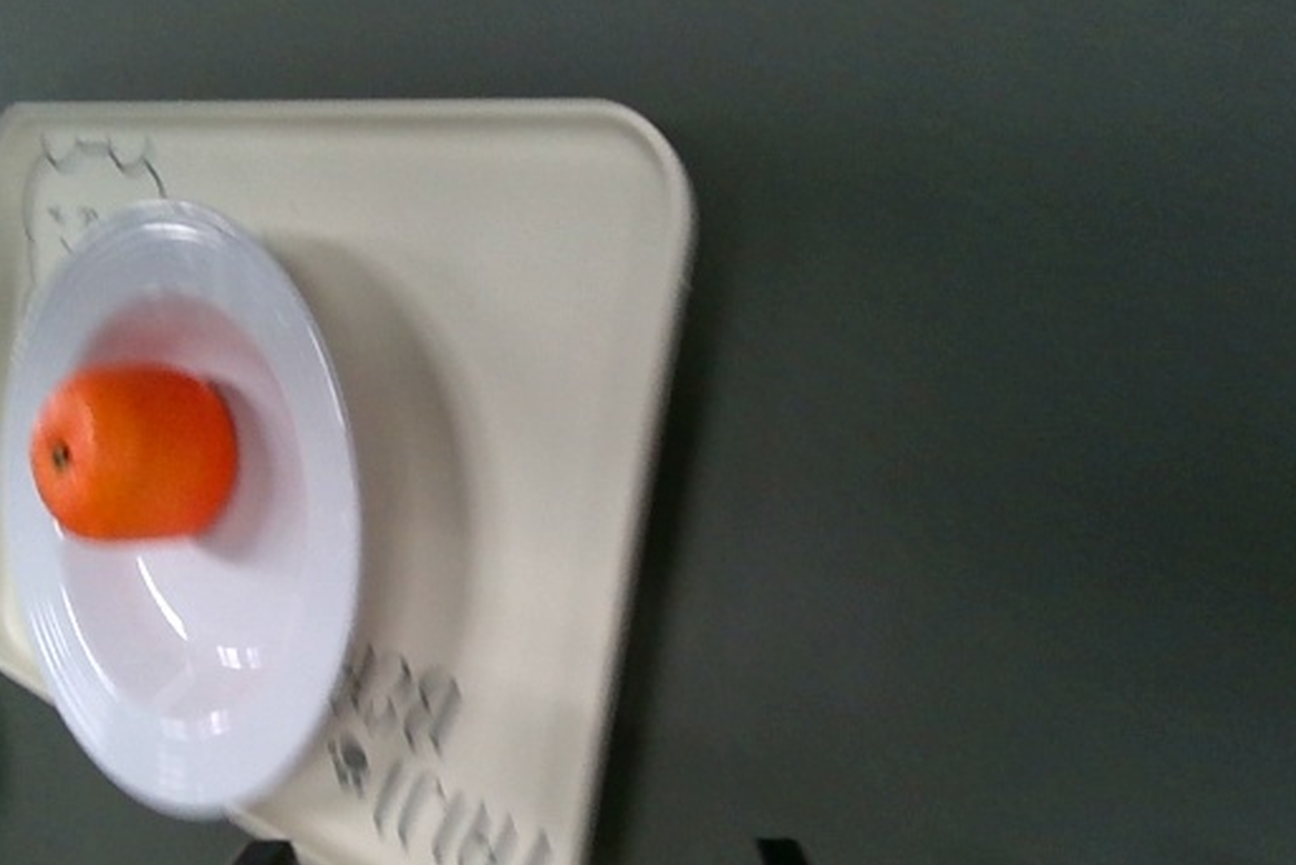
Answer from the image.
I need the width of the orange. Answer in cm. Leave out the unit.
7.1

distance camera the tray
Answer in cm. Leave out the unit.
30.1

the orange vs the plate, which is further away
plate

